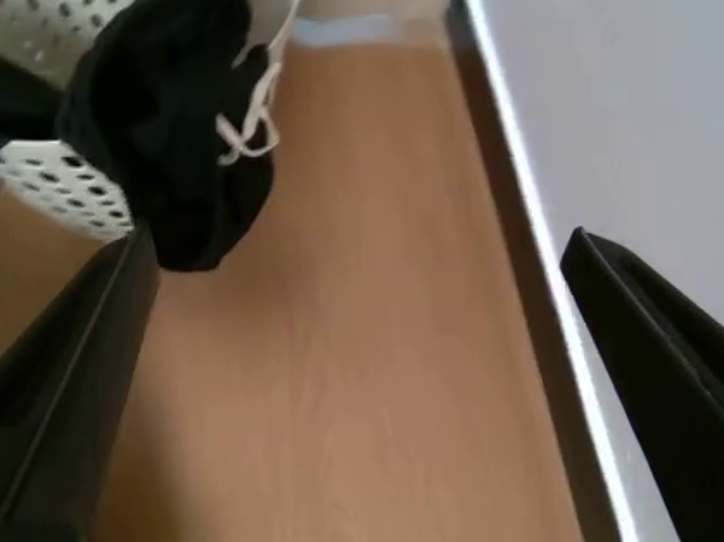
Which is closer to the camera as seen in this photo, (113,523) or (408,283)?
(113,523)

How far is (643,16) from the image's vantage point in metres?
0.523

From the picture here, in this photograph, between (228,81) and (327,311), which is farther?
(327,311)

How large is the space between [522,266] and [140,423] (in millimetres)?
542

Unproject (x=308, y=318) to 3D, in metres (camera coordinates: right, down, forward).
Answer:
(-0.073, 0.063, 0.750)

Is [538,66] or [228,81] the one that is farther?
[538,66]

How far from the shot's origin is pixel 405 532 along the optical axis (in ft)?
2.234

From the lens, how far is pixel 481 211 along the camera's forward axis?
0.839m

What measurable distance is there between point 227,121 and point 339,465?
1.488 ft

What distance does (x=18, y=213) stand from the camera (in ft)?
2.430

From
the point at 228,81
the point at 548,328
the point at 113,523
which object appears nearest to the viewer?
the point at 228,81

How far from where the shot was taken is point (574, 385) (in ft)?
2.299

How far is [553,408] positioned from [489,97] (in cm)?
43.4

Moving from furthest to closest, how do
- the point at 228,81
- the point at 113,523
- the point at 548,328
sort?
the point at 548,328 → the point at 113,523 → the point at 228,81

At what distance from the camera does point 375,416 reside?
0.721 m

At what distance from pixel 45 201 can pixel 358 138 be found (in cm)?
45.9

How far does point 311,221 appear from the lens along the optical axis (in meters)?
0.795

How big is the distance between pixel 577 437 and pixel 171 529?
0.502 metres

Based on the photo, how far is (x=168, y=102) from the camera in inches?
16.29

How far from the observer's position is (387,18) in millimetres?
885

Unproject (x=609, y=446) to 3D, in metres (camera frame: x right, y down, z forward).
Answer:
(0.271, 0.193, 0.638)

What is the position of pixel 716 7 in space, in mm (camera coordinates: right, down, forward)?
(270, -201, 450)

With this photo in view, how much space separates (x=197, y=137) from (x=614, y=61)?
1.351 ft
